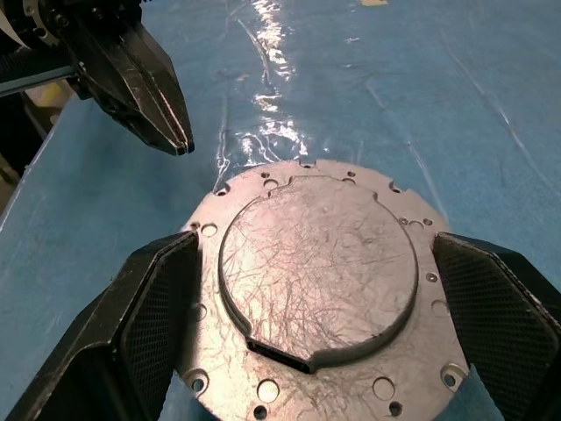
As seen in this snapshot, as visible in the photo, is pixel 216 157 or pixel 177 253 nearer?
pixel 177 253

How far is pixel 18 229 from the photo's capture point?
180mm

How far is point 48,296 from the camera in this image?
151 mm

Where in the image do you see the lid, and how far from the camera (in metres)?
(318, 288), 0.085 metres

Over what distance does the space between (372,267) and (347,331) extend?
19 mm

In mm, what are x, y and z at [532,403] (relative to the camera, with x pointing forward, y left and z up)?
(63, -46, -34)

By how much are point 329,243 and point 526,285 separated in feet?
0.144

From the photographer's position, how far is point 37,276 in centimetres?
15.8

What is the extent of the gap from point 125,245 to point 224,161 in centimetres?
7.0

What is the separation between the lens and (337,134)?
20.3cm

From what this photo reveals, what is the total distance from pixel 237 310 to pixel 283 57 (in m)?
0.241

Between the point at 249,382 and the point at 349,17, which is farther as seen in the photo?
the point at 349,17

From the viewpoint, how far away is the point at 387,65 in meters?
0.251

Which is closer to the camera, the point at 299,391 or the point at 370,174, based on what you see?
the point at 299,391

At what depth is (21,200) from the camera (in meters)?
0.195

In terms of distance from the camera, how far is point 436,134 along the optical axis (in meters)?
0.195

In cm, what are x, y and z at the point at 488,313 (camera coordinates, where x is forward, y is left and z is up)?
(7.4, -4.6, -2.1)

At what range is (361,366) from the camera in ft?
0.249
